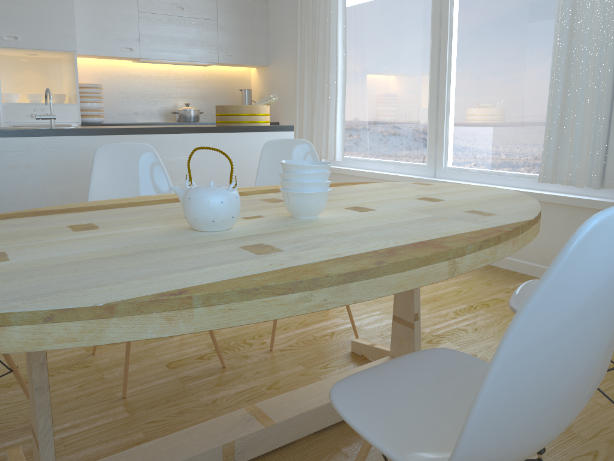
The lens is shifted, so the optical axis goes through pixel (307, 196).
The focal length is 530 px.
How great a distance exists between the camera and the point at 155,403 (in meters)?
1.90

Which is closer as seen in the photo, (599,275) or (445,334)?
(599,275)

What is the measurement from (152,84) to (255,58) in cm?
110

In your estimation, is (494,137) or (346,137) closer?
(494,137)

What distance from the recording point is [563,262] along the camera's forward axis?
0.66m

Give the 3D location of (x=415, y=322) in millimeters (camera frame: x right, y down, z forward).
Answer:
(398, 456, 1939)

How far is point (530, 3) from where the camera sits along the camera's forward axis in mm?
3358

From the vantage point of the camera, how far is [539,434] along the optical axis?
82 cm

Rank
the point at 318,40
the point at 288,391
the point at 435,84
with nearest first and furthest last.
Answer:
the point at 288,391
the point at 435,84
the point at 318,40

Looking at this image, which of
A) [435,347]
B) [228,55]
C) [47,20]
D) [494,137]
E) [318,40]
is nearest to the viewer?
[435,347]

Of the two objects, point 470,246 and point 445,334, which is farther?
point 445,334

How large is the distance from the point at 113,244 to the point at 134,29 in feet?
13.8

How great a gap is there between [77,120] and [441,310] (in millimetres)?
3422

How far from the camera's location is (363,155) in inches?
188

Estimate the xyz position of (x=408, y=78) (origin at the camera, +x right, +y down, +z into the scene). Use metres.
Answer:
(0.81, -0.95, 4.26)

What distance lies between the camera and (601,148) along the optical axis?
2871mm

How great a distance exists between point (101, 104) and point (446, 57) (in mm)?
3122

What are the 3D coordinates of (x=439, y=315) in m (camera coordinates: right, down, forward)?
(0.68, 0.61, 2.73)

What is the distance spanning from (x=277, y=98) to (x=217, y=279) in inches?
109

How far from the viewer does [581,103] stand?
2959 millimetres

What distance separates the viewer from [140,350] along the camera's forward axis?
2.33 meters

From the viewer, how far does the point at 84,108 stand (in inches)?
191

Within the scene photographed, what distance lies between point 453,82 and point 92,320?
11.6 feet
